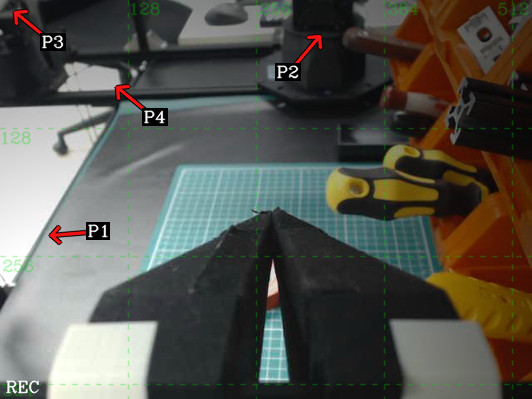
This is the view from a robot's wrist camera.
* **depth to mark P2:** 65.9 cm.
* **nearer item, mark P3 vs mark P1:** Mark P1.
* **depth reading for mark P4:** 81.0 cm.
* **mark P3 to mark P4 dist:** 16.4 cm.
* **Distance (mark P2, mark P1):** 38.7 cm.
